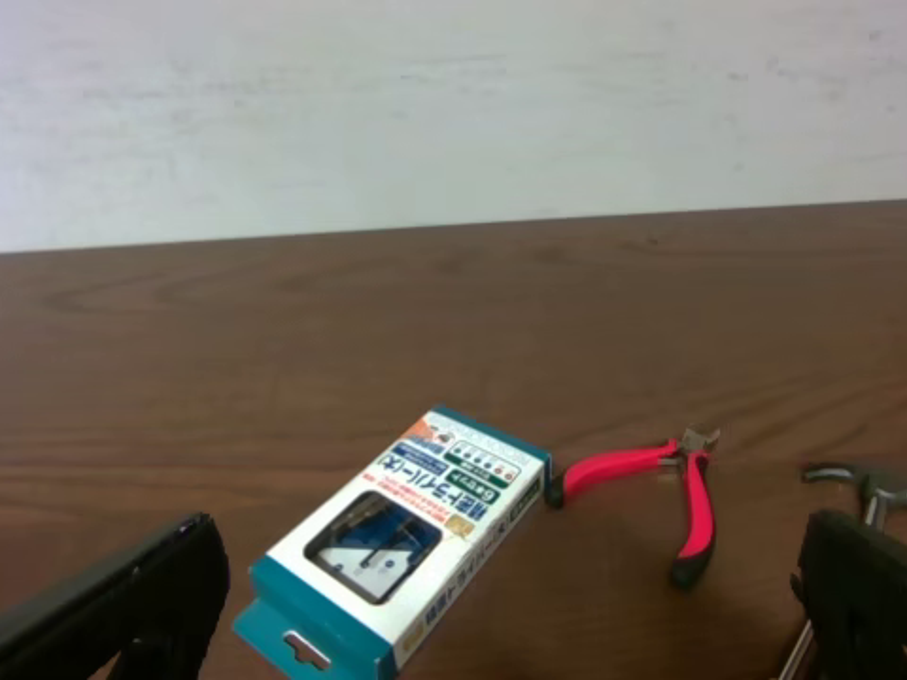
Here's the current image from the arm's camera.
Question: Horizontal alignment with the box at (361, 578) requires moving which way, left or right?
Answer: left

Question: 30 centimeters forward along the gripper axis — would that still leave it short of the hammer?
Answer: no

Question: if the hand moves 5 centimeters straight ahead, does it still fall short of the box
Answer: yes

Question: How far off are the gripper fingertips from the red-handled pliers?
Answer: approximately 26.1 centimeters

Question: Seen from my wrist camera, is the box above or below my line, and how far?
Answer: down by 13.3 centimeters

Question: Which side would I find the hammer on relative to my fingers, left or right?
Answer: right

